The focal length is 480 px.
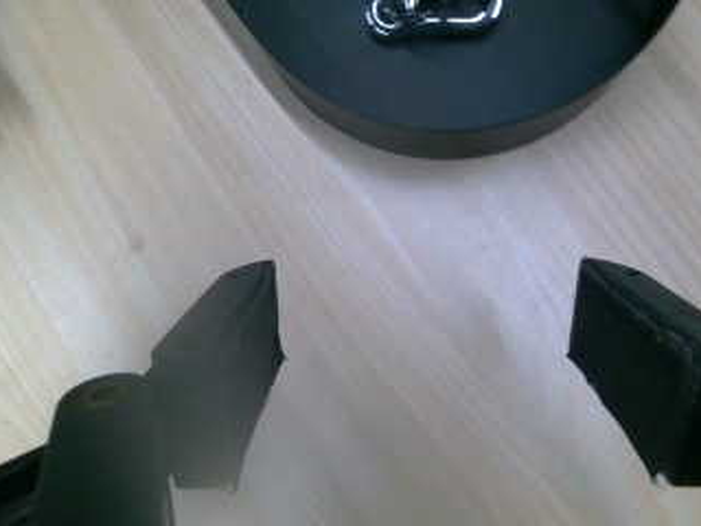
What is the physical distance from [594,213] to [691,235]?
3.4 centimetres

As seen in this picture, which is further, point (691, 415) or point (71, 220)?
point (71, 220)

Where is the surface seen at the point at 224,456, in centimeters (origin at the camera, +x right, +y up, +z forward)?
(-1.9, -2.9, 7.3)

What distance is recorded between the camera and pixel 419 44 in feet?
0.570

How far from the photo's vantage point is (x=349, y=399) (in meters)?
0.167

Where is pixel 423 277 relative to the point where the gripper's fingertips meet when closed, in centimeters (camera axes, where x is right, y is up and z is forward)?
(0.9, 0.1, 5.6)

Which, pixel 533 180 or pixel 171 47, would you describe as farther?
pixel 171 47

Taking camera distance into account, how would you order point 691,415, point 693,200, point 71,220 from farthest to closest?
point 71,220
point 693,200
point 691,415

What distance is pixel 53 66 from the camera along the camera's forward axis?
0.195 m

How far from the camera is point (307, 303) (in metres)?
0.172

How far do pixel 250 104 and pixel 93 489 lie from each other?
154mm

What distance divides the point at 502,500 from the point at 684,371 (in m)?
0.113

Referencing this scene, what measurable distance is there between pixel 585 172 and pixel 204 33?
0.152 meters

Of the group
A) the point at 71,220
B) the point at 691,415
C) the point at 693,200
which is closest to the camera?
the point at 691,415

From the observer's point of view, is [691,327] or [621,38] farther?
[621,38]

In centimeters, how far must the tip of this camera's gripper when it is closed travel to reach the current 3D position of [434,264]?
5.7

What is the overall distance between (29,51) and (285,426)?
7.02 inches

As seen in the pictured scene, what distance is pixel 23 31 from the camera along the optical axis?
0.653ft

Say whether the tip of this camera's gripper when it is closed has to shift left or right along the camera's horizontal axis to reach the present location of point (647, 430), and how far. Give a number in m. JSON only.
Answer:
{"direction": "right", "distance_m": 0.032}

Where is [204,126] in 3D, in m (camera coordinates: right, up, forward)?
(-0.055, 0.052, 0.184)

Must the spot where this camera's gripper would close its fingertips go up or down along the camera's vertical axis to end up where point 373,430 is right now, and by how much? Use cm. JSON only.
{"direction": "down", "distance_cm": 5.2}

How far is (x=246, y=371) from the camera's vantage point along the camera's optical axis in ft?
0.269

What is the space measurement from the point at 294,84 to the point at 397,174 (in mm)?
47

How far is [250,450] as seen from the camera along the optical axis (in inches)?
6.70

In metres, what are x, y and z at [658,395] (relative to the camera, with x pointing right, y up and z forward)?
(0.048, -0.021, 0.071)

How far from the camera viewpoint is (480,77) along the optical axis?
6.67 inches

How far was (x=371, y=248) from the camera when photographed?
17.1 cm
